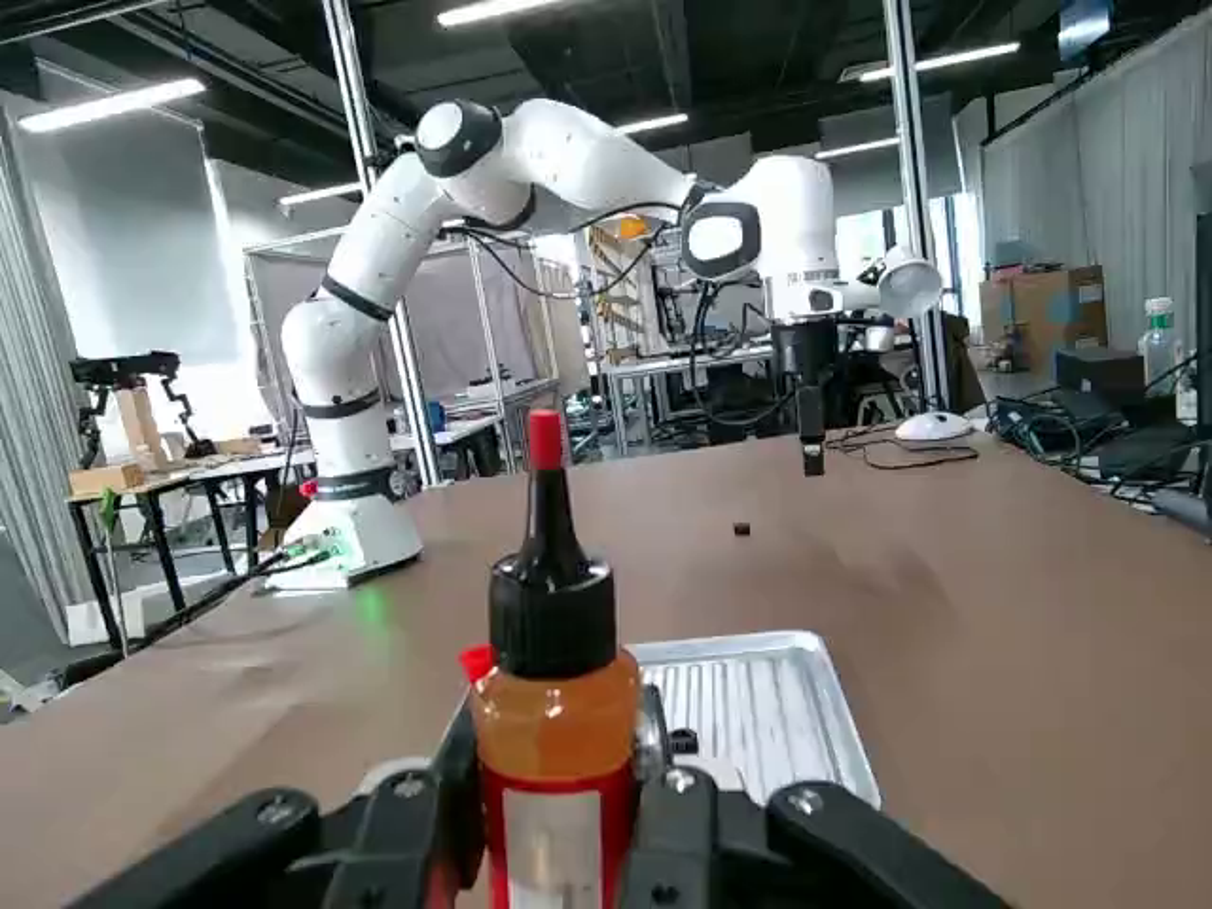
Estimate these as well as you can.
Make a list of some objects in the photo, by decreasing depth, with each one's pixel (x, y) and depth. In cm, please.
1. cardboard box: [120, 478], 289.5 cm
2. clear plastic bottle: [1161, 349], 134.1 cm
3. black box: [1116, 375], 123.1 cm
4. silver metal tray: [771, 707], 53.7 cm

